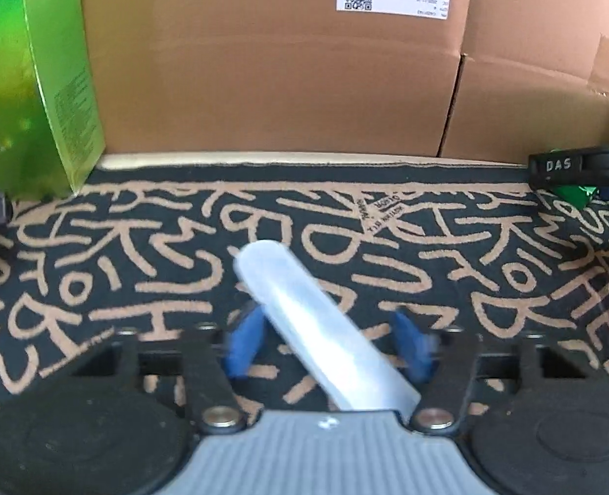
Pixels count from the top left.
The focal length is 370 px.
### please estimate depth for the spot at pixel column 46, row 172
Around 210 mm.

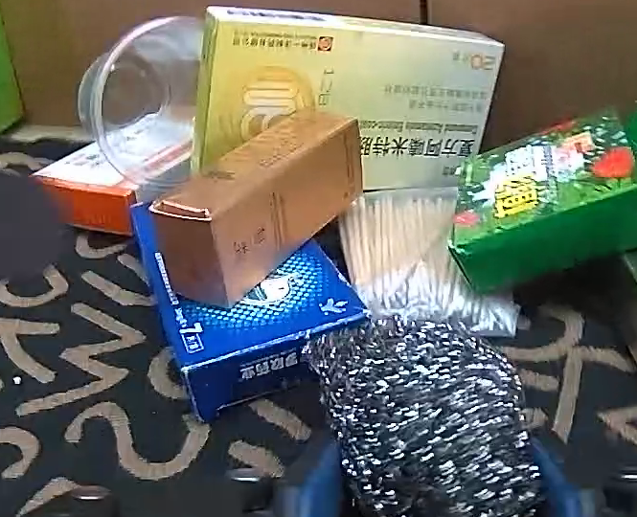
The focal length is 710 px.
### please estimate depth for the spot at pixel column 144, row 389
Around 213 mm.

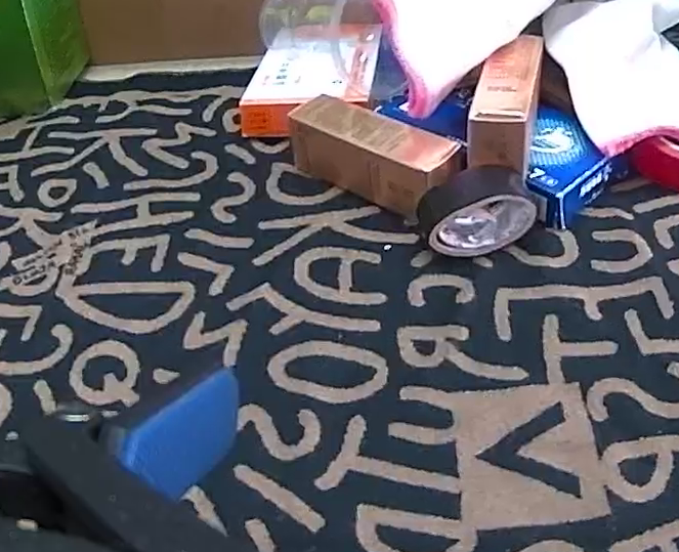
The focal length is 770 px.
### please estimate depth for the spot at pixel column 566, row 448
Around 233 mm.

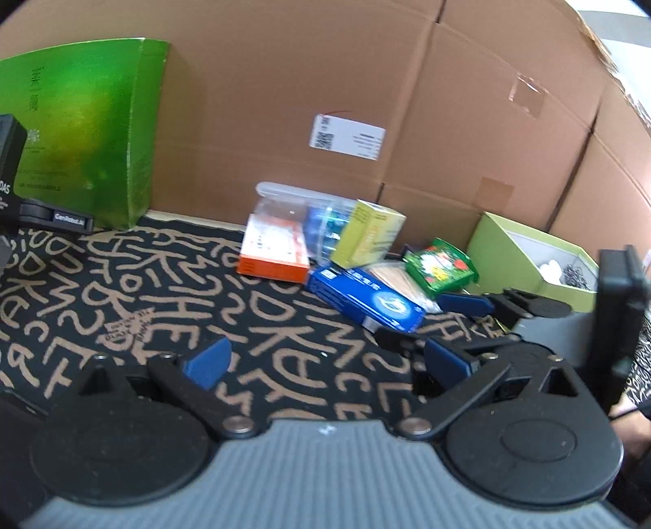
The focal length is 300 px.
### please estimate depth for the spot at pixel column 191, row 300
Around 237 mm.

